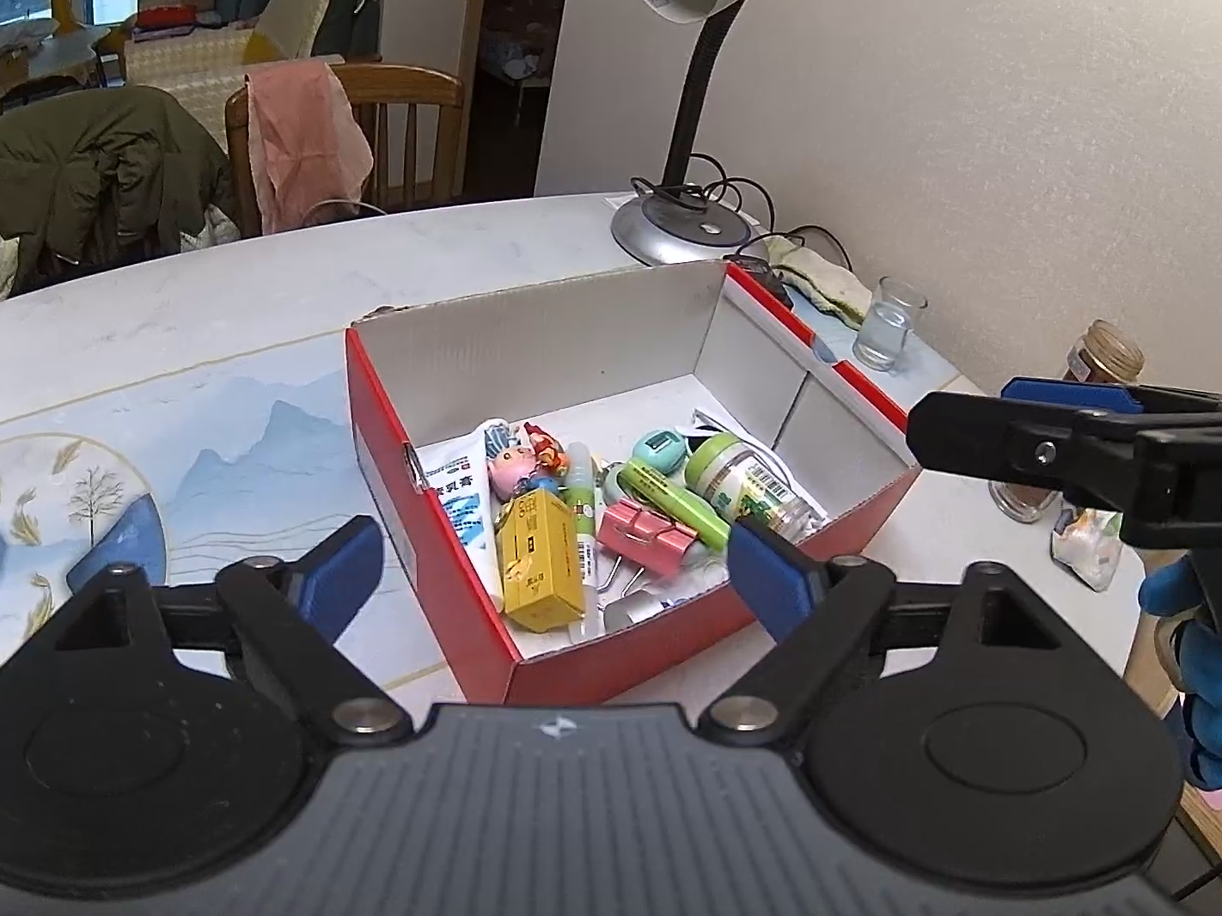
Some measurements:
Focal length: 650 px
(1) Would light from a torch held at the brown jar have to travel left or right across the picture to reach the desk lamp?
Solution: left
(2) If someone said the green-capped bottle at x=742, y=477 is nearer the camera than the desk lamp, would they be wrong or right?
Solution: right
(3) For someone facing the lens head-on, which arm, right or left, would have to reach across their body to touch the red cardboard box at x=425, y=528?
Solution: left
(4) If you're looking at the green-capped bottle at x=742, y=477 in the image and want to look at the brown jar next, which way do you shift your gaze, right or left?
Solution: right
